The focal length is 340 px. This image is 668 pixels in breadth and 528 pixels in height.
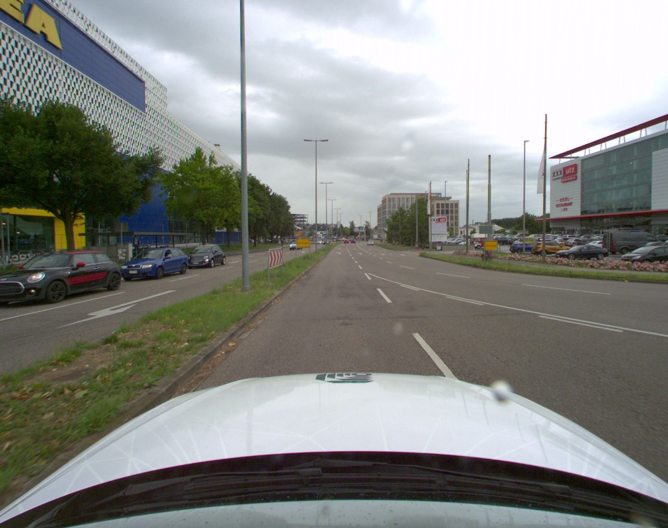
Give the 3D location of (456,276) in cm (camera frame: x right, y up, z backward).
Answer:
(593, -59, -1648)

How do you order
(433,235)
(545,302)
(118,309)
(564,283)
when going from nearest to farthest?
(118,309) → (545,302) → (564,283) → (433,235)

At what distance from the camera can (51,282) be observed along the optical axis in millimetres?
9520

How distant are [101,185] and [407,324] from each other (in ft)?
77.5

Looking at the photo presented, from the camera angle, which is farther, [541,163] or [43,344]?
[541,163]

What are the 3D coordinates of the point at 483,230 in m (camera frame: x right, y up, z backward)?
(10.95, 2.44, -24.73)

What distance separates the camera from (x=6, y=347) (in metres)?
5.47

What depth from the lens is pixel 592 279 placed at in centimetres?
1505

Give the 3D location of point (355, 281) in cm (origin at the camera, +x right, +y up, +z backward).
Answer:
(91, -69, -1430)

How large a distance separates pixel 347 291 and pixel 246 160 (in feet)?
16.5

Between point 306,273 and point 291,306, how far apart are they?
8620 mm

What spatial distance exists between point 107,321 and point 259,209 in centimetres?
5573

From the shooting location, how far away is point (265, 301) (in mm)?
8679

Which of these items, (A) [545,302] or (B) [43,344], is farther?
(A) [545,302]

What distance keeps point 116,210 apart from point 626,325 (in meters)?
29.9

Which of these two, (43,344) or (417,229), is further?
(417,229)

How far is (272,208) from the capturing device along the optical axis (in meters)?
77.5

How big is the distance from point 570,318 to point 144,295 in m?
11.2

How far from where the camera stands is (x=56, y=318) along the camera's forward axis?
7.65m

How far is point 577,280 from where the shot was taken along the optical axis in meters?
14.2

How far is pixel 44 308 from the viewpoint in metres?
8.99

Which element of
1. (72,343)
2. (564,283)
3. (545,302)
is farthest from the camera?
(564,283)

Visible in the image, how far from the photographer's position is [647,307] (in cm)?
791
